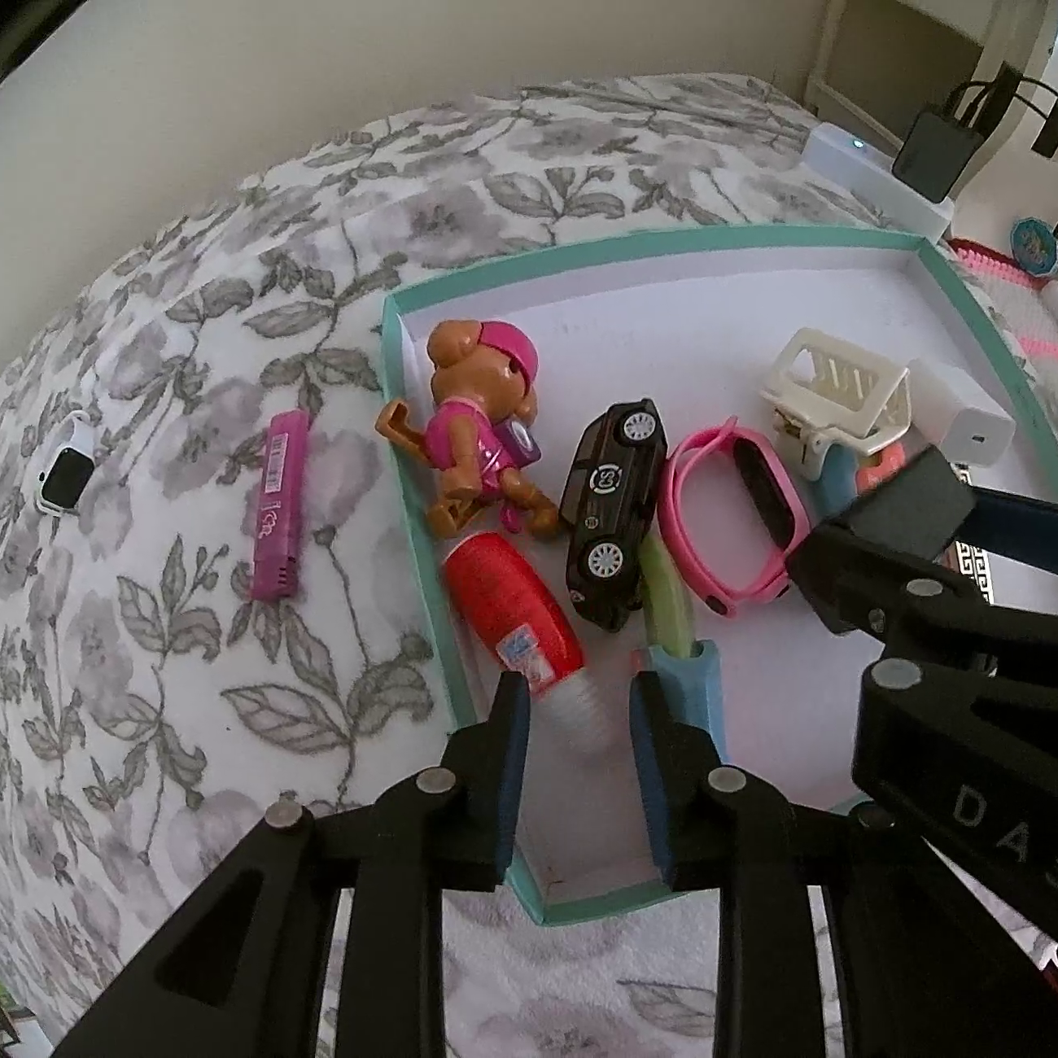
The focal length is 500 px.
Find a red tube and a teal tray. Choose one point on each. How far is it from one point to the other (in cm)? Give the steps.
Red tube: at (513, 618), depth ≈ 14.8 cm
Teal tray: at (642, 240), depth ≈ 18.2 cm
Difference across the image ≈ 16.1 cm
Depth difference = 18.2 - 14.8 = 3.4 cm
Distance = √(difference across the image² + depth difference²) = √(16.1² + 3.4²) = 16.5 cm
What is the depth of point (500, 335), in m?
0.157
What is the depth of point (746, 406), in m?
0.189
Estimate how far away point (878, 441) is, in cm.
15.2
